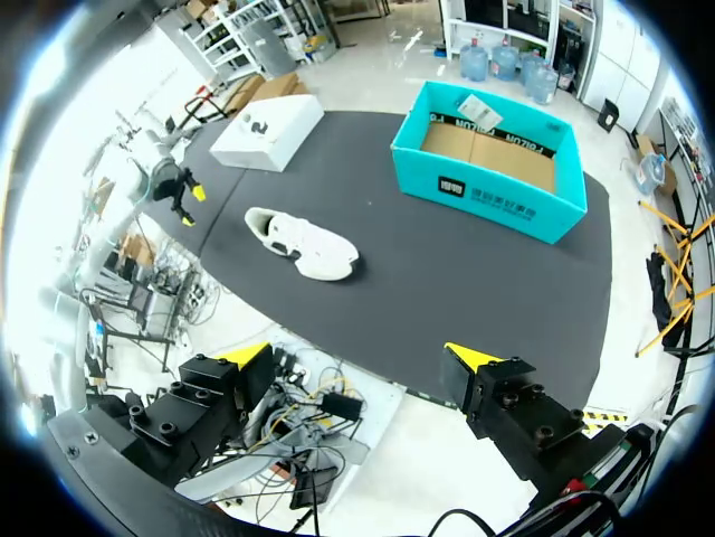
* **d(the surface at (389, 391), the surface at (298, 399)):** 47.5 cm
* **the surface at (389, 391) distance from lens:** 102.2 cm
* **camera depth of the surface at (260, 195):** 68.3 cm
* **the surface at (470, 341) ↔ the surface at (177, 338) distance:** 220.7 cm
